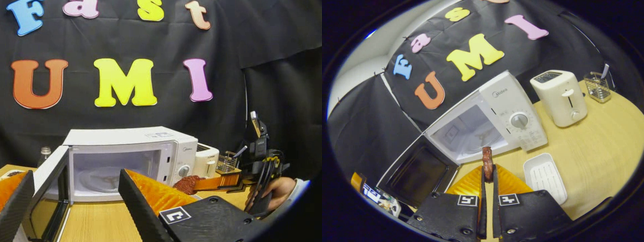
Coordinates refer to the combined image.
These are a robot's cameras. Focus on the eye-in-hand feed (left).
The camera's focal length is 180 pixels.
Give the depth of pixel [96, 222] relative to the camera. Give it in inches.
15.6 inches

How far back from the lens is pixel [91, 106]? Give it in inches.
32.9 inches

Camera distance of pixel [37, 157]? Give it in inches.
28.1 inches

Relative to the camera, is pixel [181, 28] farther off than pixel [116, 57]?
yes

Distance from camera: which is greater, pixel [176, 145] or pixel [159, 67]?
pixel [159, 67]

